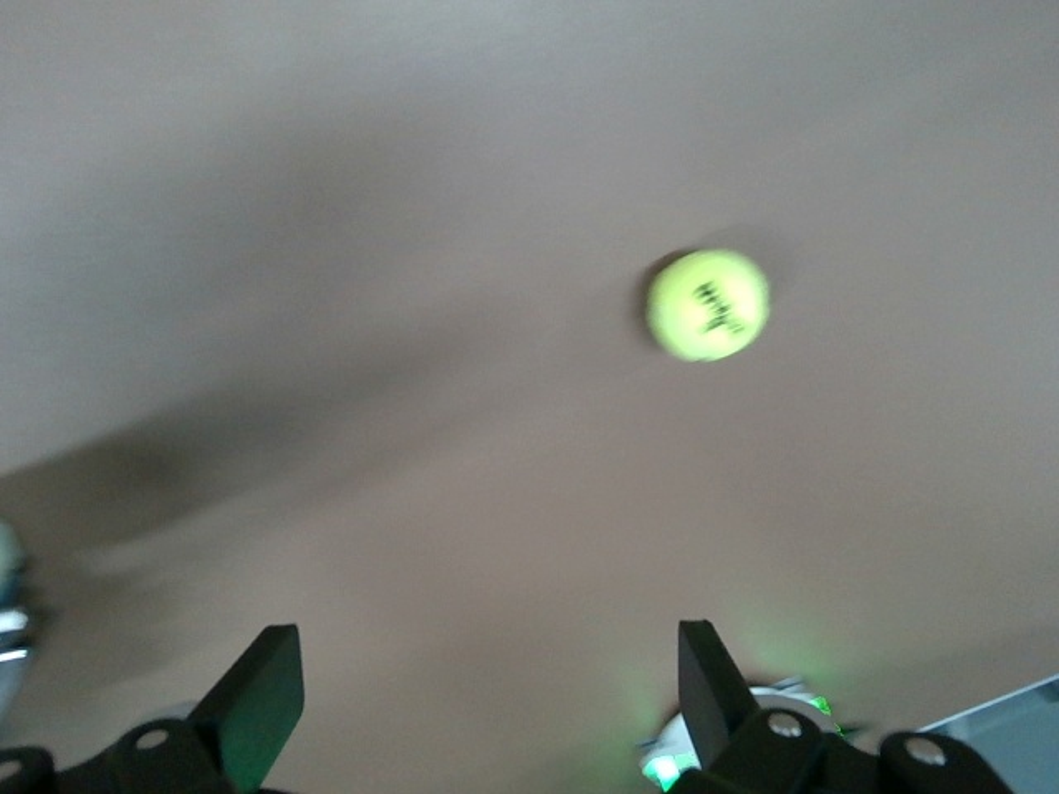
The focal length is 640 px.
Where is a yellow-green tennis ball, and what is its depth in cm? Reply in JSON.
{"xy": [707, 301], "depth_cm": 37.8}
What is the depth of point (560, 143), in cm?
37.5
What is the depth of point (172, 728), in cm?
10.6
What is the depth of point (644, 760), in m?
0.686
